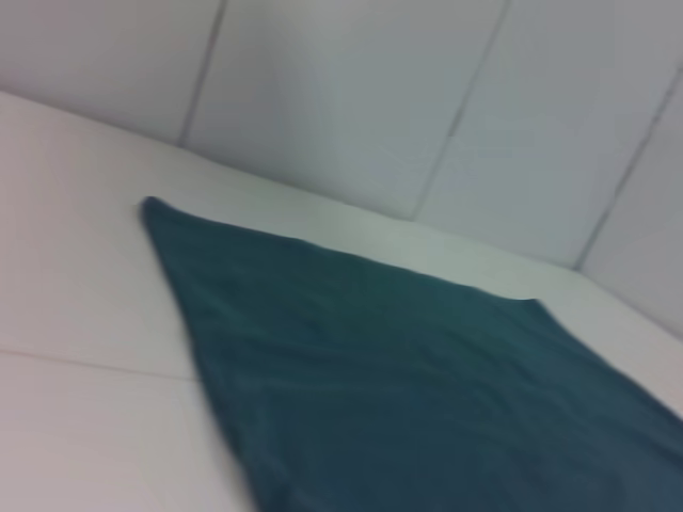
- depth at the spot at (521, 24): 39.4 inches
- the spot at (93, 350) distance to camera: 14.9 inches
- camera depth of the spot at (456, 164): 41.8 inches
